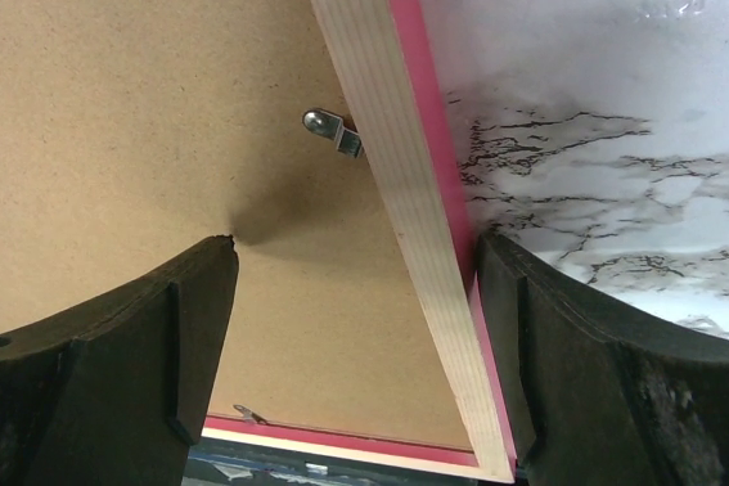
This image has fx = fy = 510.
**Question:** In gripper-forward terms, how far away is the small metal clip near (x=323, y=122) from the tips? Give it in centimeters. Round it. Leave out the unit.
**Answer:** 1

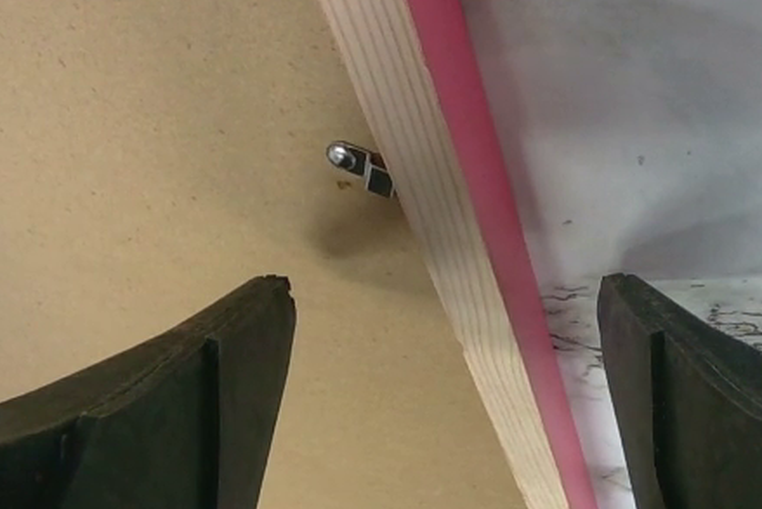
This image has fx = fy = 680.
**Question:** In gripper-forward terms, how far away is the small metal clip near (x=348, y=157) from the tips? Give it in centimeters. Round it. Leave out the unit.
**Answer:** 2

